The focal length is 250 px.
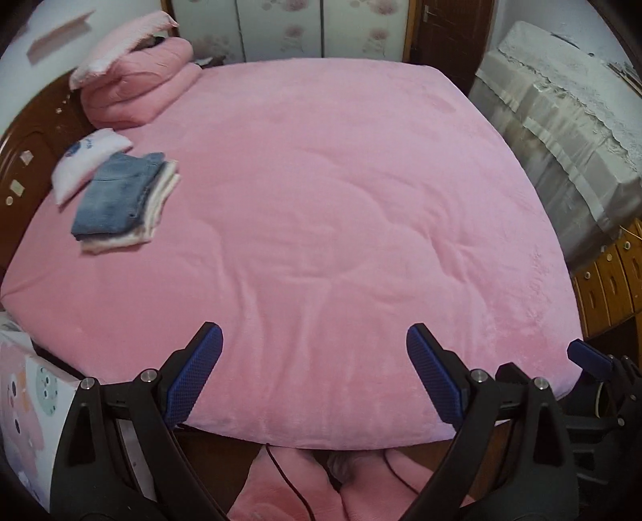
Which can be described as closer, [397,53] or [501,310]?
[501,310]

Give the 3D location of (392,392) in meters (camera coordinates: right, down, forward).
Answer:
(0.130, 0.233, 0.372)

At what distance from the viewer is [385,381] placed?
15.05 inches

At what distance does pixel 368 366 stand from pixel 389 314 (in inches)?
4.21

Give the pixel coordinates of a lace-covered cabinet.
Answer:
[562,120]

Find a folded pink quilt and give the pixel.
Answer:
(141, 88)

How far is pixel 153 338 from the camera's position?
41.1 centimetres

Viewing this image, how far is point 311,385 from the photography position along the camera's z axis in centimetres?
38.2

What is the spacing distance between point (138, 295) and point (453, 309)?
690 mm

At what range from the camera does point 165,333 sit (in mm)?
418

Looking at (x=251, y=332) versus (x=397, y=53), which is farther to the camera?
(x=397, y=53)

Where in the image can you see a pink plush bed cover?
[321,192]

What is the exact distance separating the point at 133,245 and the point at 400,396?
0.715m

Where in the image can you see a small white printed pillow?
(88, 160)

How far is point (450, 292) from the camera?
0.462m

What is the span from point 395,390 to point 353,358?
98mm

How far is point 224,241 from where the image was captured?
1.732 ft

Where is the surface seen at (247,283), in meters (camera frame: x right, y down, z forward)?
(-0.141, 0.049, 0.478)

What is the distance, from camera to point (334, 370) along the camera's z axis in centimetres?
39.3

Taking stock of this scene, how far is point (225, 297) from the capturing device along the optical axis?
1.515 ft

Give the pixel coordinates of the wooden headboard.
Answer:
(24,160)

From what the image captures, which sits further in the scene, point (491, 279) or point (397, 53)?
point (397, 53)
